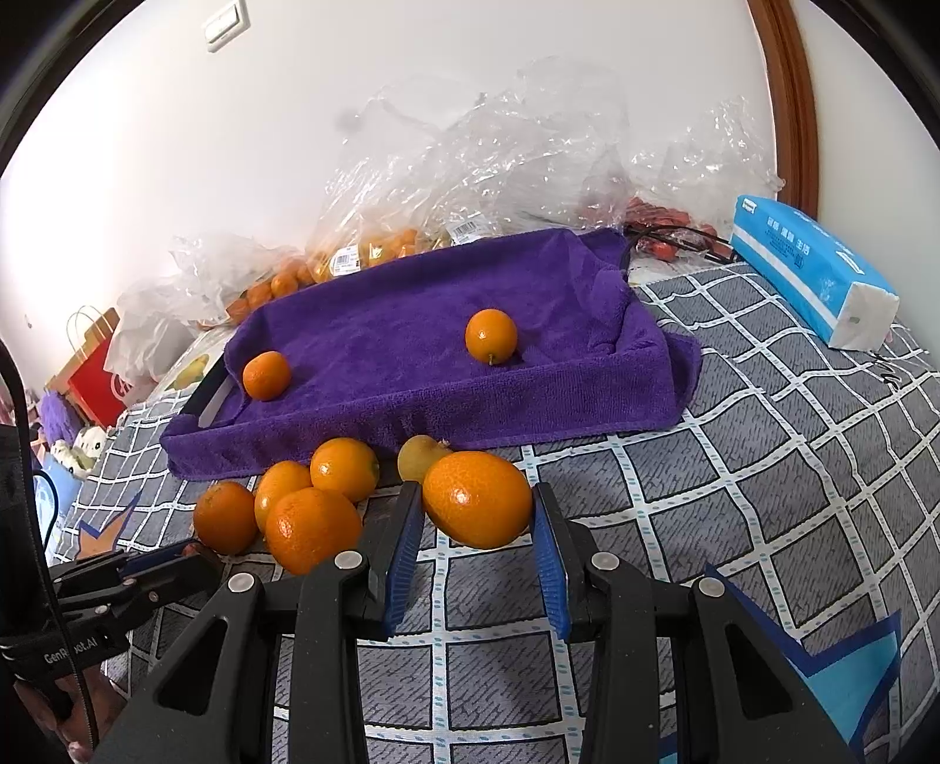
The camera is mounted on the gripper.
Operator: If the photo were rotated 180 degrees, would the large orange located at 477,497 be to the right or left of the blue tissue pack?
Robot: Right.
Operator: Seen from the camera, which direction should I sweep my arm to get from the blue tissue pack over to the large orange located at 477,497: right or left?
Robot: Left.
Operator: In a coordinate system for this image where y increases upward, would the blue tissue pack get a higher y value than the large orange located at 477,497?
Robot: Yes.
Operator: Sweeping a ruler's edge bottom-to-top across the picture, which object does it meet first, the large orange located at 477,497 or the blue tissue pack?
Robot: The large orange.
